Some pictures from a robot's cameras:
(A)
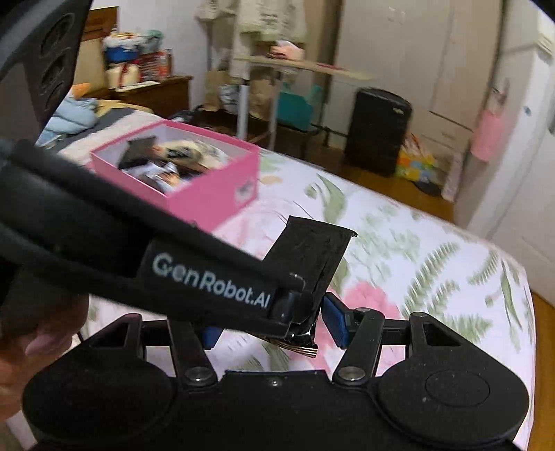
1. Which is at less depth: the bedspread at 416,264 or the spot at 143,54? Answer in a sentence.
Of the bedspread at 416,264 and the spot at 143,54, the shallower in depth is the bedspread at 416,264.
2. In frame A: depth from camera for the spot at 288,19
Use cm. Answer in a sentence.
Along the camera's viewing axis, the spot at 288,19 is 122.4 centimetres out.
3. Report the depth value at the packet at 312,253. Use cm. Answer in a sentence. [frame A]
Along the camera's viewing axis, the packet at 312,253 is 18.2 centimetres out.
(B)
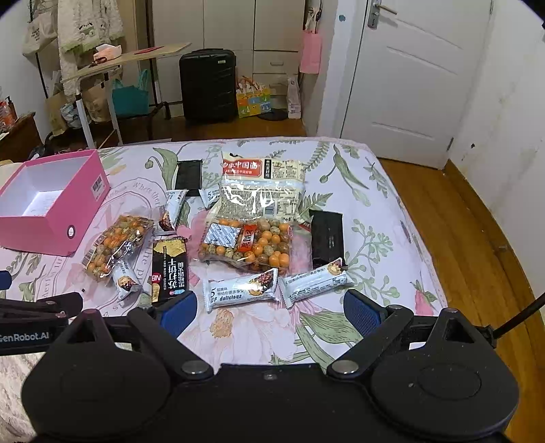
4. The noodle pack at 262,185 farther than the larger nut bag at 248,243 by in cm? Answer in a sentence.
Along the optical axis, the noodle pack at 262,185 is offset behind the larger nut bag at 248,243 by 5.7 centimetres.
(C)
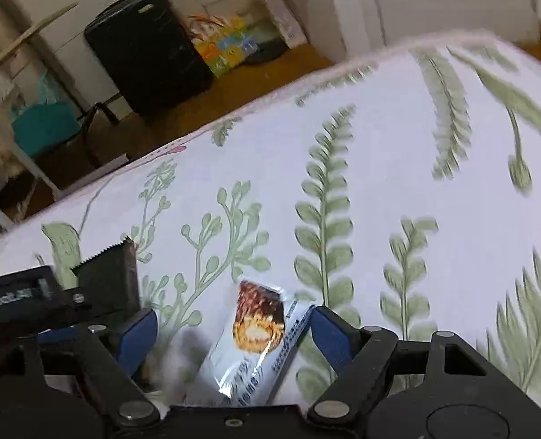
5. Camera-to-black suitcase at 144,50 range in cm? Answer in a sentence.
The depth of the black suitcase at 144,50 is 115.7 centimetres.
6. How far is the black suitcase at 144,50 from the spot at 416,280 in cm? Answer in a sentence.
The straight-line distance between the black suitcase at 144,50 and the spot at 416,280 is 135.9 centimetres.
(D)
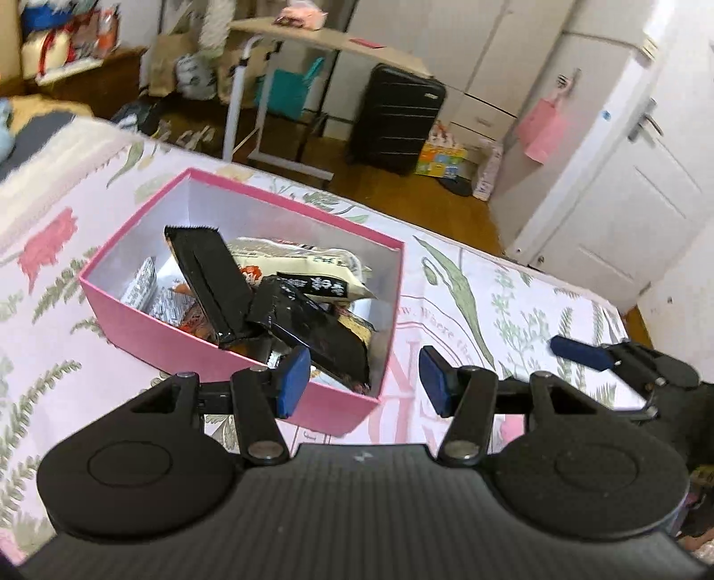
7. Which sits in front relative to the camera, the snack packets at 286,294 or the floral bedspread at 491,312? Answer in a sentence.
Looking at the snack packets at 286,294 and the floral bedspread at 491,312, what sits nearer the lens is the snack packets.
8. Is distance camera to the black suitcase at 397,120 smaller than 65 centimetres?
no
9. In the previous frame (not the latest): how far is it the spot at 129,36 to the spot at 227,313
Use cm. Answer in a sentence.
Measured point to point, the spot at 129,36 and the spot at 227,313 are 130.8 centimetres apart.
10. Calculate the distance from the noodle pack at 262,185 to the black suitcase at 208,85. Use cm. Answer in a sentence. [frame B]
The segment joining the noodle pack at 262,185 and the black suitcase at 208,85 has a length of 139.9 centimetres.
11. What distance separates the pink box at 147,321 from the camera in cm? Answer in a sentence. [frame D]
The pink box at 147,321 lies at roughly 22.5 centimetres from the camera.
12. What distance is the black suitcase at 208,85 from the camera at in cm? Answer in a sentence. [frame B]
The range from the camera to the black suitcase at 208,85 is 142.5 centimetres.
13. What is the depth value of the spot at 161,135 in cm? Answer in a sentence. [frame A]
The camera is separated from the spot at 161,135 by 54.1 centimetres.
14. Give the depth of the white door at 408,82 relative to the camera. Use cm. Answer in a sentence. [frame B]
The white door at 408,82 is at a depth of 110.1 centimetres.
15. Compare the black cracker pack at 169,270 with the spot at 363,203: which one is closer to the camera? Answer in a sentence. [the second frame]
Depth-wise, of the black cracker pack at 169,270 and the spot at 363,203, the nearer is the black cracker pack at 169,270.
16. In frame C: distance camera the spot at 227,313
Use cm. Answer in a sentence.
The spot at 227,313 has a depth from the camera of 18.1 centimetres.
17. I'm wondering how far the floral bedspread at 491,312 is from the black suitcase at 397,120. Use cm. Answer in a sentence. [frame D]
Between the black suitcase at 397,120 and the floral bedspread at 491,312, the distance is 124.1 centimetres.
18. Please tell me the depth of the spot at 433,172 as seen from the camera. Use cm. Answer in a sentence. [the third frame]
The spot at 433,172 appears at a camera distance of 19.1 centimetres.
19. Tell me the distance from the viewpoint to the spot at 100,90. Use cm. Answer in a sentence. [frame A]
The camera depth at the spot at 100,90 is 97.1 centimetres.
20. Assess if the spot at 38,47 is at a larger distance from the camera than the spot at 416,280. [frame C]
yes
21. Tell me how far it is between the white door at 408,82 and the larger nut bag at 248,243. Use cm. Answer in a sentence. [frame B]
The actual distance between the white door at 408,82 and the larger nut bag at 248,243 is close to 141.5 centimetres.
